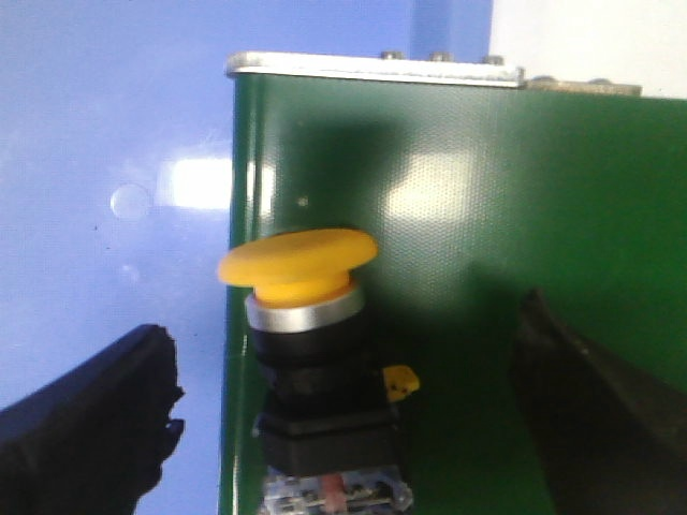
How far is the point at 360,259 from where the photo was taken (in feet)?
0.453

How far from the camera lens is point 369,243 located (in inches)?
5.68

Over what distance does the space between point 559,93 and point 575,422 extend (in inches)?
3.66

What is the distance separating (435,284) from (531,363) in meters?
0.049

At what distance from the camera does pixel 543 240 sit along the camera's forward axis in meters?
0.149

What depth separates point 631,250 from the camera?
14.9 cm

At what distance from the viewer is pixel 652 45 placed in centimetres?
21.9

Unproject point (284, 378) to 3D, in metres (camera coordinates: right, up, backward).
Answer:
(-0.014, -0.034, -0.124)

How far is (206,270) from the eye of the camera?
8.57 inches

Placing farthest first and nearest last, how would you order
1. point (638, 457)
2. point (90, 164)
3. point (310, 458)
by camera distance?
point (90, 164)
point (310, 458)
point (638, 457)

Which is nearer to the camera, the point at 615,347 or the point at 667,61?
the point at 615,347

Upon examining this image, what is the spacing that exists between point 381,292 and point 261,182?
0.046 meters

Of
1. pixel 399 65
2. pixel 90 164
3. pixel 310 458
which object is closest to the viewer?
pixel 310 458

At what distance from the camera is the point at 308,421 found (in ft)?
0.388

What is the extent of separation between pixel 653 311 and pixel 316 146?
0.349 feet

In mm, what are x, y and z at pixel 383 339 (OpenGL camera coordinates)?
(11, -31, -152)

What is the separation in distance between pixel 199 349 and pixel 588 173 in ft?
0.529

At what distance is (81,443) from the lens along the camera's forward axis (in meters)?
0.075

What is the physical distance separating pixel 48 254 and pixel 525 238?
0.186m

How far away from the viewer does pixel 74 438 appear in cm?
7.3

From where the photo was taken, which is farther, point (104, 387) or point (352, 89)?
point (352, 89)

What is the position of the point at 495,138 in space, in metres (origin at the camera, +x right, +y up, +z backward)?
(0.042, 0.026, -0.146)

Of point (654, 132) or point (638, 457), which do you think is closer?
point (638, 457)
